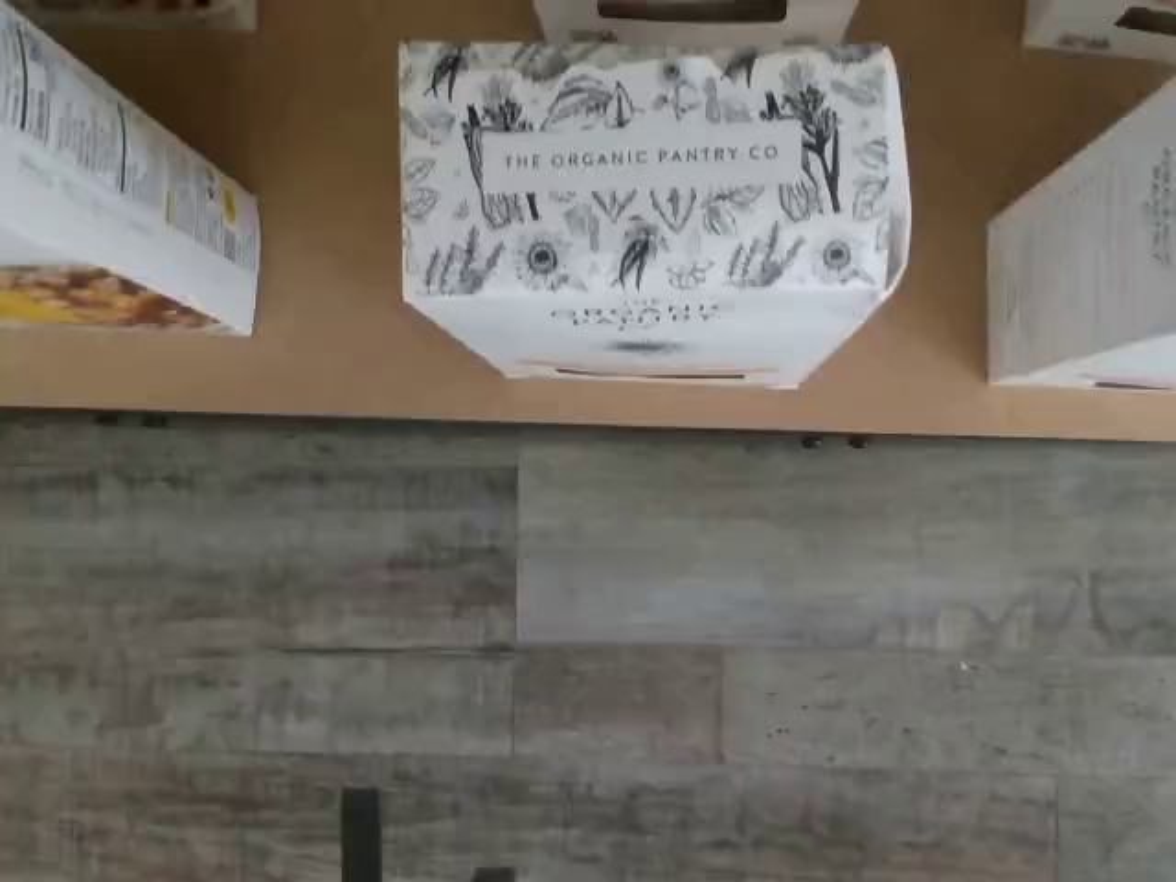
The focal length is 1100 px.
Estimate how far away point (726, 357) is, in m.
0.355
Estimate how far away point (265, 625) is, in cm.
52.9
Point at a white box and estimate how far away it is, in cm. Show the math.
Location: (647, 193)
Endpoints: (400, 210), (909, 219)
Size in pixels = sqrt((909 - 400)^2 + (219 - 210)^2) = 509 px
Physical size ≈ 12.3 cm
Depth = focal length * physical size / size in pixels = 1100 * 12.3 / 509 = 26.6 cm
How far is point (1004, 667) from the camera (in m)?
0.506
